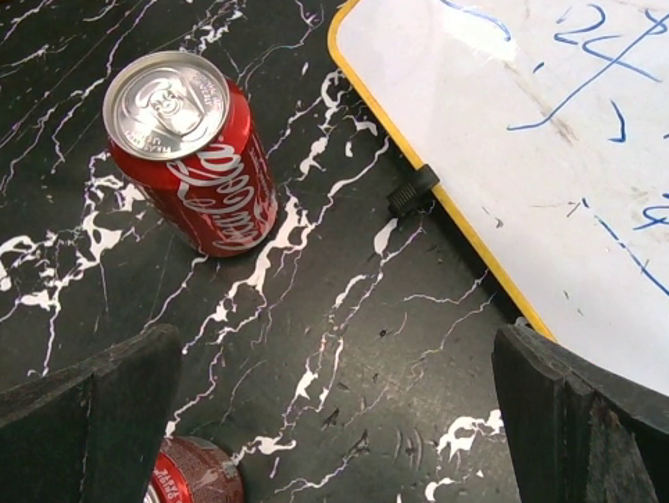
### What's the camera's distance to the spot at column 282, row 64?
0.382 m

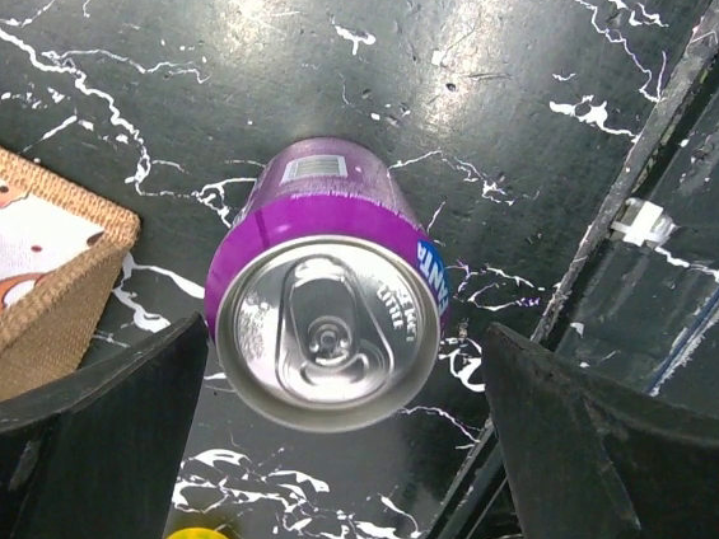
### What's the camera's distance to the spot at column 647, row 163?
0.228 m

